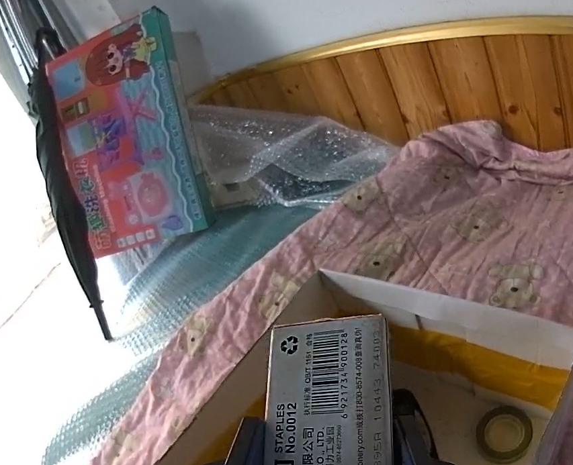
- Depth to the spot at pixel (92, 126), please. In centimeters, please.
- 80.5 centimeters
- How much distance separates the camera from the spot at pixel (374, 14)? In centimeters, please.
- 57.1 centimeters
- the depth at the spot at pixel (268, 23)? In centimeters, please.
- 73.5 centimeters
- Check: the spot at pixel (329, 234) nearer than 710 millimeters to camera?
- Yes
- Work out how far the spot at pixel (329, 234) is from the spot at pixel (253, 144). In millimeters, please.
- 322 millimeters
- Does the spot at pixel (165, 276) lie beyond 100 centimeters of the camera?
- No
